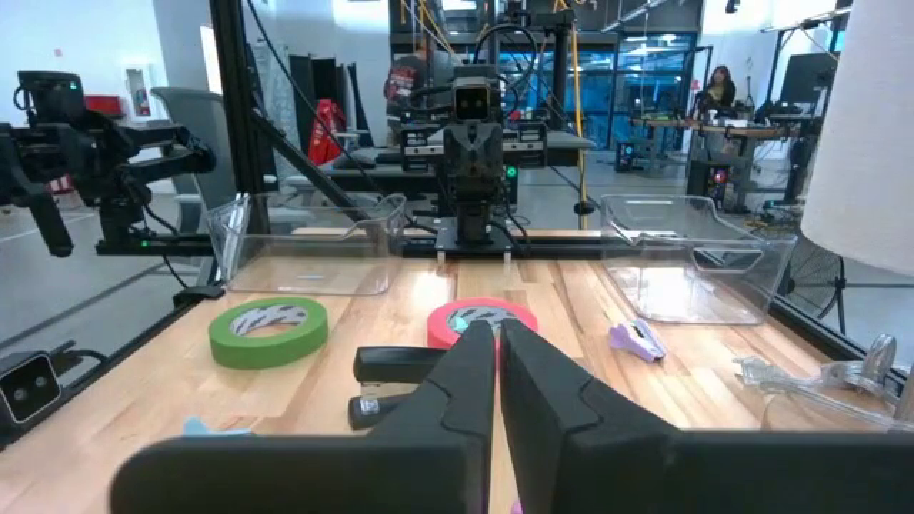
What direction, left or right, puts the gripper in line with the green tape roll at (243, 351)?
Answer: left
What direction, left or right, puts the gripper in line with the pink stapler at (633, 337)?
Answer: right
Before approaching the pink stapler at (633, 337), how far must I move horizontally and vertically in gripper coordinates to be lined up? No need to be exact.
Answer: 18 centimeters to the right and 19 centimeters down
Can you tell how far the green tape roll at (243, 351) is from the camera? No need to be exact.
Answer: 45 centimeters
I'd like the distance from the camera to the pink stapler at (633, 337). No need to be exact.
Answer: 48 centimeters
